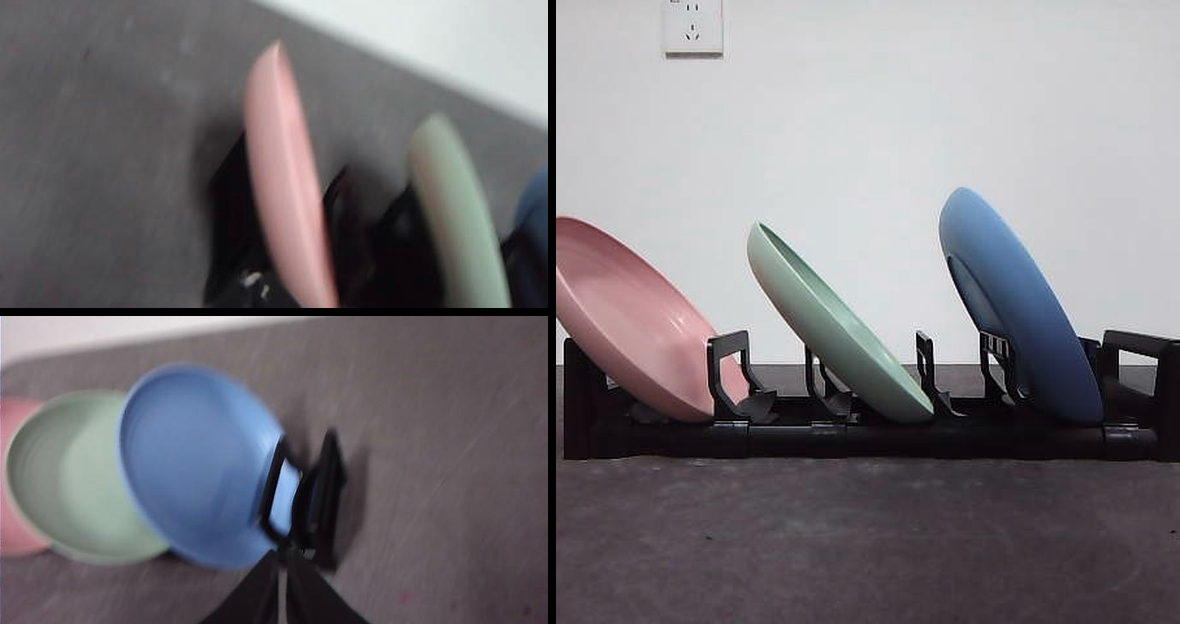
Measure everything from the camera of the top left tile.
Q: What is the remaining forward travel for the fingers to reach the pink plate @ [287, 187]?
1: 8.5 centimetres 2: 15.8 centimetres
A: 2
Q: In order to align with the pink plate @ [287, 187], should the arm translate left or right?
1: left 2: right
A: 2
